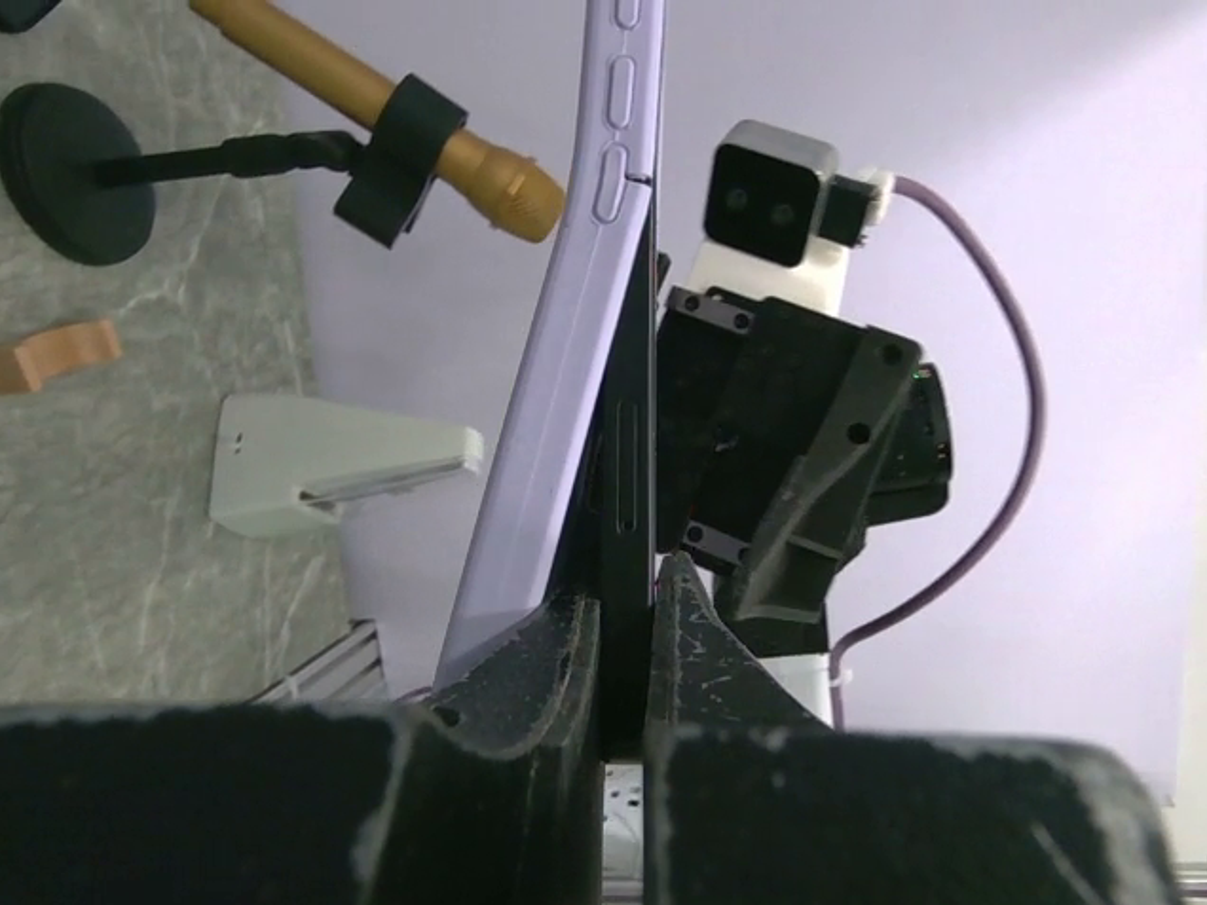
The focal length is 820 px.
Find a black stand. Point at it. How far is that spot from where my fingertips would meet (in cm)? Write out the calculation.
Where the fingertips would meet: pixel (639, 557), depth ≈ 14.9 cm
Black stand: pixel (80, 179), depth ≈ 50.4 cm
Forward = object depth - fingertip depth = 50.4 - 14.9 = 35.5 cm
Right of the fingertips ≈ -36.3 cm
Down from the fingertips ≈ -19.2 cm
Distance = sqrt(forward^2 + right^2 + down^2) = sqrt(35.5^2 + (-36.3)^2 + (-19.2)^2) = 54.3 cm
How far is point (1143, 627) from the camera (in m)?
0.880
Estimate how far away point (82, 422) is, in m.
0.512
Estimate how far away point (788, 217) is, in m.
0.299
